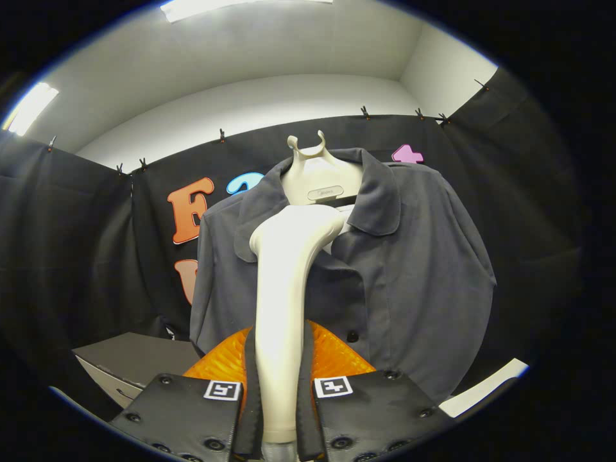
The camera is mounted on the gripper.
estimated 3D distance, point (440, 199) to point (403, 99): 92.3 inches.
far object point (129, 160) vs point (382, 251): Point (129, 160).
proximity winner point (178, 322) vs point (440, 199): Point (440, 199).
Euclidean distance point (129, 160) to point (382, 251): 86.6 inches.
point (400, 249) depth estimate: 9.5 inches.
